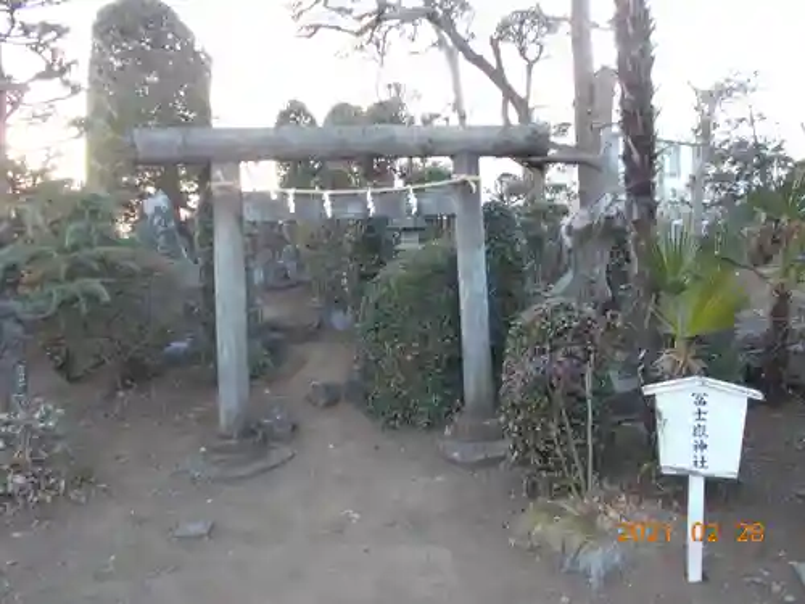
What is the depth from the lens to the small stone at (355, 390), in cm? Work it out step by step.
Edge pixels: (354, 371), (354, 403)
Physical size across the view ≈ 33.2 cm
Size in the image = 403 − 371 = 32 px
Focal length ≈ 800 px
Distance = focal length × physical size / size in the image = 800 × 33.2 / 32 = 830.0 cm
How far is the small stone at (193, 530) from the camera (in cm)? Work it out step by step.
Edge pixels: (175, 528), (213, 528)
Physical size across the view ≈ 27.6 cm
Size in the image = 213 − 175 = 38 px
Distance = focal length × physical size / size in the image = 800 × 27.6 / 38 = 581.1 cm
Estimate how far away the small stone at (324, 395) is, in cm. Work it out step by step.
Edge pixels: (306, 394), (342, 394)
Physical size across the view ≈ 37.6 cm
Size in the image = 342 − 306 = 36 px
Distance = focal length × physical size / size in the image = 800 × 37.6 / 36 = 835.6 cm
